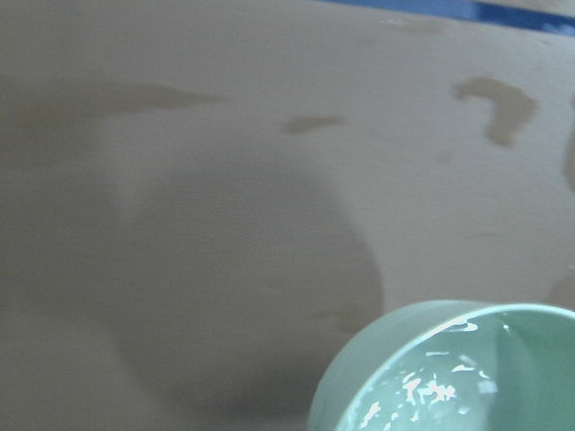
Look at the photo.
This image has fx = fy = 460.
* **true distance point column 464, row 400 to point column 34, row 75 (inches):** 8.1
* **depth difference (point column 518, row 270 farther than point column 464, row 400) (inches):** 2.4
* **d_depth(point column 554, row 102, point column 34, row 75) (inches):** 3.1
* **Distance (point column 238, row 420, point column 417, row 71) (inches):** 7.0
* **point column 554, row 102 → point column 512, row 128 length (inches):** 1.2
